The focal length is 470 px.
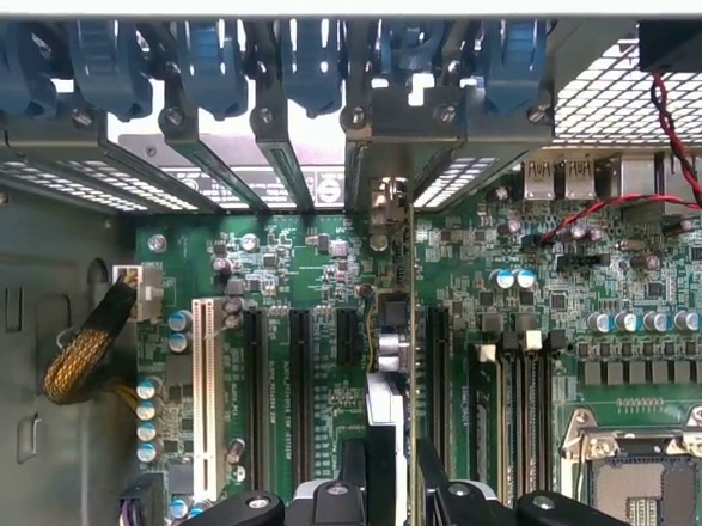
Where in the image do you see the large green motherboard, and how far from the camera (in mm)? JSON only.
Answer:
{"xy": [593, 309], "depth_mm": 216}

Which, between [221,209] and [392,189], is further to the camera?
[221,209]

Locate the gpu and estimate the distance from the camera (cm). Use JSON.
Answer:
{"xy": [384, 457], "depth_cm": 12.8}

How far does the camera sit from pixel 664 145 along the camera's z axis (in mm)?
182

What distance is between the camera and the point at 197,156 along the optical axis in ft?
0.394

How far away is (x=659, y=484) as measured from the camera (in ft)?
0.691

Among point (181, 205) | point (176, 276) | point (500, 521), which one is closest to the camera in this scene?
point (500, 521)

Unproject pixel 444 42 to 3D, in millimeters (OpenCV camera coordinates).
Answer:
(20, -46, 99)

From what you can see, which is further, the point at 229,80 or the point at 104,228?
the point at 104,228

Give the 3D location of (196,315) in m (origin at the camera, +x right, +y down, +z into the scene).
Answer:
(-0.066, 0.022, 0.200)

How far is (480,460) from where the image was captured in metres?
0.210

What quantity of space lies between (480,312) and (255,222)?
0.111m

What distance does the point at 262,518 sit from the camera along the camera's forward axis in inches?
3.71

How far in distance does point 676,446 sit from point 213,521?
21.8 centimetres

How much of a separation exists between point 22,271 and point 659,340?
260mm

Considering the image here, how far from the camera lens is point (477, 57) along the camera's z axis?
0.334 ft

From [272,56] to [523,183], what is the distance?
138 mm

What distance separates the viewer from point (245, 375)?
0.211 metres

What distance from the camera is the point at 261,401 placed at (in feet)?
0.691
